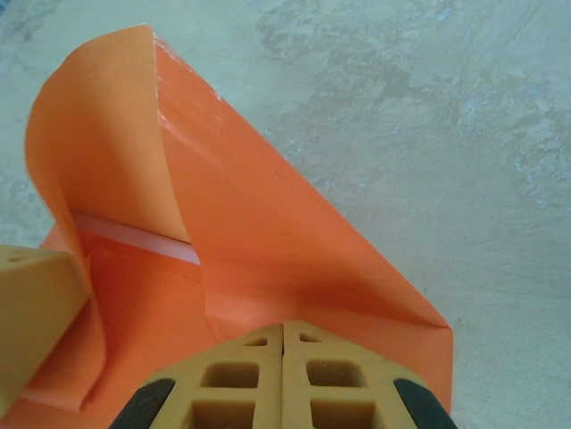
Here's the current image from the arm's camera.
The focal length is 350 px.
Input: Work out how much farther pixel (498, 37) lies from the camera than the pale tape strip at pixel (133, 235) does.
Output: By about 14.6 centimetres.
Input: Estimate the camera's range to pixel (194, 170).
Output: Roughly 7.8 centimetres.
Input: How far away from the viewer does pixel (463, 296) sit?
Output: Pixel (463, 296) sits about 21.8 centimetres away.
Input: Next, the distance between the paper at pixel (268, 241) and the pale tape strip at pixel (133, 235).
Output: It comes to 6.5 centimetres.
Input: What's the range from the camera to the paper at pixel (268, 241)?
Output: Close to 8.8 centimetres.
